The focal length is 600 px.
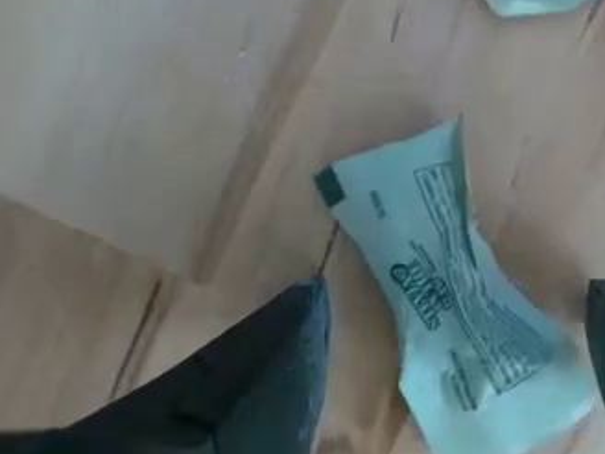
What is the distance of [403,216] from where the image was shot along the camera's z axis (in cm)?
9.9

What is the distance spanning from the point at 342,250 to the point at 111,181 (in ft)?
0.132

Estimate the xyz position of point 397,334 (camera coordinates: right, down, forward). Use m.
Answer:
(0.017, 0.019, 0.105)

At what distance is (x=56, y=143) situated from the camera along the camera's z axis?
106mm

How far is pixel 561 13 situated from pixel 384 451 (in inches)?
3.28

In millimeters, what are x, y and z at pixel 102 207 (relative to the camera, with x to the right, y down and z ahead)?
(-33, -3, 107)

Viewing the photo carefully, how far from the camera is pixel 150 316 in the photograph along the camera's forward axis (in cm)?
10.8

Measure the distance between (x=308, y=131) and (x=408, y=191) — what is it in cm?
2.0

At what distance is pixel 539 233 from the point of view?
101mm

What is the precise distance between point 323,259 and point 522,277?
0.035m

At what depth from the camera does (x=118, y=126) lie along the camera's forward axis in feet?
0.345

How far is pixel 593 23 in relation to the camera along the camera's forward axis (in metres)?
0.096

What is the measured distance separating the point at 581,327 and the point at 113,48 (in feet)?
0.308

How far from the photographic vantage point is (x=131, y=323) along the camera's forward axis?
0.109 meters

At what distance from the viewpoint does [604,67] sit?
0.097m

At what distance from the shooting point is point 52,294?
0.109 meters

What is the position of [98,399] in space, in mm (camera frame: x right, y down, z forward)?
(-34, 29, 111)

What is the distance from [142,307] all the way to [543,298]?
0.070 metres
